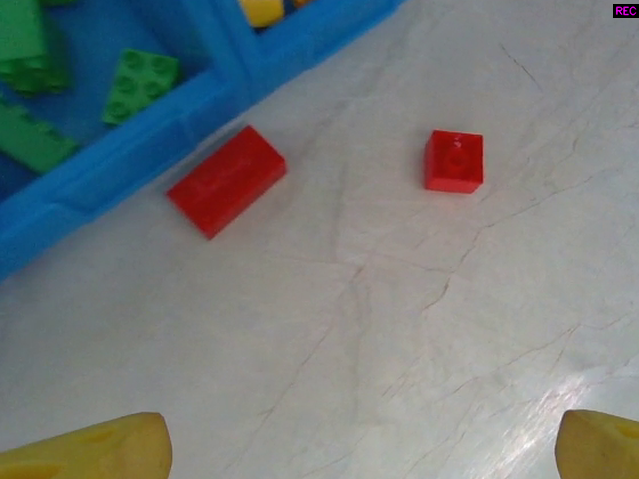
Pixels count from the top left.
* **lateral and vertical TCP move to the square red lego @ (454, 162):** 5.7 centimetres right and 1.1 centimetres up.
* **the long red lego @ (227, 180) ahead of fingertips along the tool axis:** 18.3 centimetres.
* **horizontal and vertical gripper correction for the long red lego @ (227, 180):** 7.5 centimetres left and 0.5 centimetres up.
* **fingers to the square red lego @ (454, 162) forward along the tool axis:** 20.1 centimetres.
